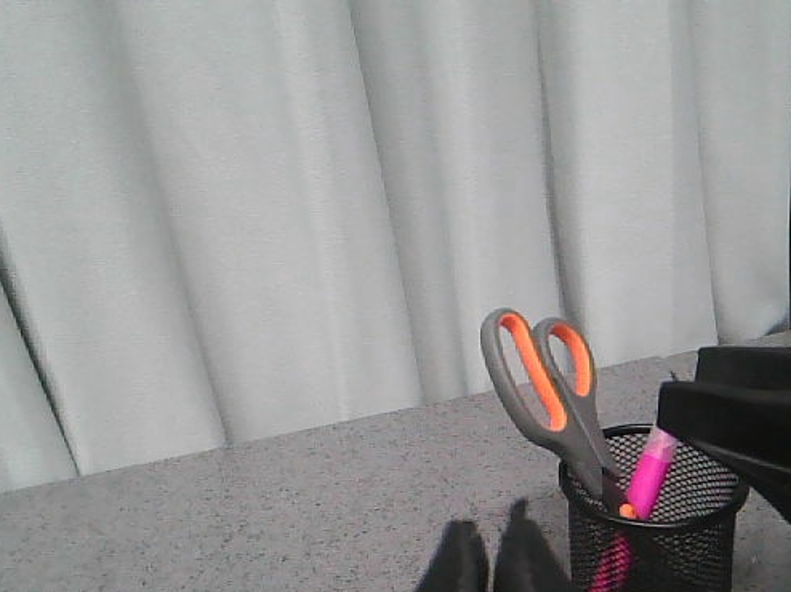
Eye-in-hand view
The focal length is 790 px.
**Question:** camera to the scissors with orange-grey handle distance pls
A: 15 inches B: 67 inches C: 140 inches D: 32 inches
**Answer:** A: 15 inches

